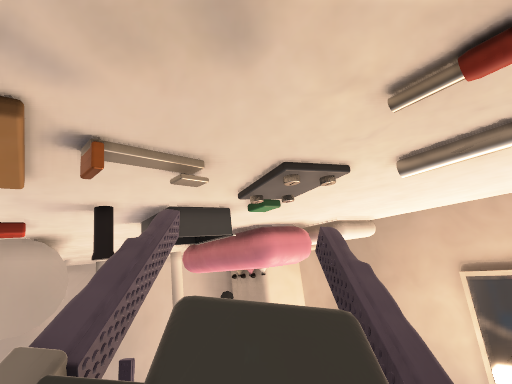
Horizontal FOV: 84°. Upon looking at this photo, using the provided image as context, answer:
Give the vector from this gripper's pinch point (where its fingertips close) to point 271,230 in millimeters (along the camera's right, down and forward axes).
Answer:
(49, 88, 657)

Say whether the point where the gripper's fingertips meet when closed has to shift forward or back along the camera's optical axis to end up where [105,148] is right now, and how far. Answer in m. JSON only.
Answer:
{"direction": "forward", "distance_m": 0.033}

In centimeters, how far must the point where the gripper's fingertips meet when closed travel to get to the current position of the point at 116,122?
10.8

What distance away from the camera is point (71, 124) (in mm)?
176

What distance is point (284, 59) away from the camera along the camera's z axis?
14.1 cm

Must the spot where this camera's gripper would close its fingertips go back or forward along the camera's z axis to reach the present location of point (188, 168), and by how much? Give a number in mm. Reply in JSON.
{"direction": "forward", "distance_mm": 88}

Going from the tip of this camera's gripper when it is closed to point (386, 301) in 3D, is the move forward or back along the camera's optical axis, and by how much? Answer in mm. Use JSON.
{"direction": "back", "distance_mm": 63}

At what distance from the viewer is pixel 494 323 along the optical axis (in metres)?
2.052

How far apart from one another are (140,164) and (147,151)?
17 millimetres

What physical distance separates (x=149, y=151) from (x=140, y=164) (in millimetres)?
17

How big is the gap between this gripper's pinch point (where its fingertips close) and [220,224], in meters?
0.319

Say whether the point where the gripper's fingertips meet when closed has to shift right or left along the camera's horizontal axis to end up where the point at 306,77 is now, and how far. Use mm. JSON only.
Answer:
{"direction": "right", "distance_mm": 32}

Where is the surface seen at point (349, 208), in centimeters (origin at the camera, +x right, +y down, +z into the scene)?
(22.5, 4.0, 68.7)

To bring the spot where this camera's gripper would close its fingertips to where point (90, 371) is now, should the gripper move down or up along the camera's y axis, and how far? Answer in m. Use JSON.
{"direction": "down", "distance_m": 0.023}

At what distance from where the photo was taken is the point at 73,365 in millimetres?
68

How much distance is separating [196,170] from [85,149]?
0.091 m

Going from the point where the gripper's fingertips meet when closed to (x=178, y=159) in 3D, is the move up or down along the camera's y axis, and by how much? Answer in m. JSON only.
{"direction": "up", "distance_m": 0.050}

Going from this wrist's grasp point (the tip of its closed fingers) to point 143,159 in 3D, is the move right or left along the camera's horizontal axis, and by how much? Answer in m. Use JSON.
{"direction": "left", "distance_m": 0.084}

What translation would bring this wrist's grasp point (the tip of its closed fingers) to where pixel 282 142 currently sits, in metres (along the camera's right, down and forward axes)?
(0.026, -0.065, 0.075)

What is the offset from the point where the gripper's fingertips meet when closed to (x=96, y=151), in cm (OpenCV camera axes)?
(-10.3, -5.0, 2.5)
